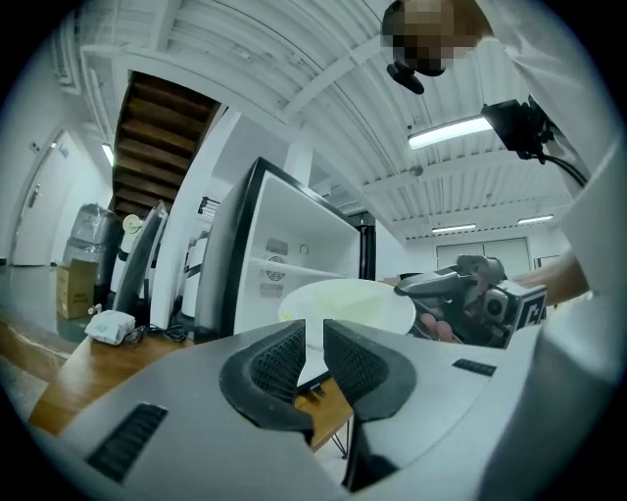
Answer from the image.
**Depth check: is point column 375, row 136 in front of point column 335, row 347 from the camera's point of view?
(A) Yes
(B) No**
B

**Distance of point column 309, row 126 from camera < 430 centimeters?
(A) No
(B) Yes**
B

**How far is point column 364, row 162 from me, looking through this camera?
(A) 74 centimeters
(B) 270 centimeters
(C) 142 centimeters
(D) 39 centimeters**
B

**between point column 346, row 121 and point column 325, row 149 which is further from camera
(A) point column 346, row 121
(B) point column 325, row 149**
B

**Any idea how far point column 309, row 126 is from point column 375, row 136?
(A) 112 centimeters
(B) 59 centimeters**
A

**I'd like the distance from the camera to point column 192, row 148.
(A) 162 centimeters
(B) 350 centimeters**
A

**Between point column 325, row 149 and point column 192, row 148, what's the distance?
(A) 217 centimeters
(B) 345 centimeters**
A

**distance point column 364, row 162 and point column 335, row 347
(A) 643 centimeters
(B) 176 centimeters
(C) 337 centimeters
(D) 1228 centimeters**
C

